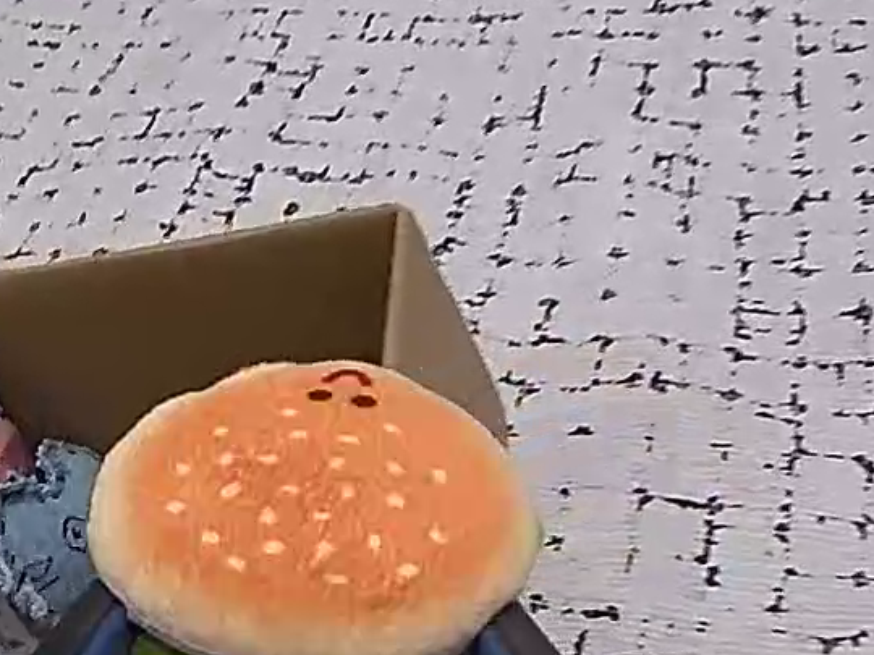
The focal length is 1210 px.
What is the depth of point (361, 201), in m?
0.45
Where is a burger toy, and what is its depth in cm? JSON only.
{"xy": [309, 518], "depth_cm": 11.9}
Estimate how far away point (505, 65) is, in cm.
49.2
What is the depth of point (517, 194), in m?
0.43
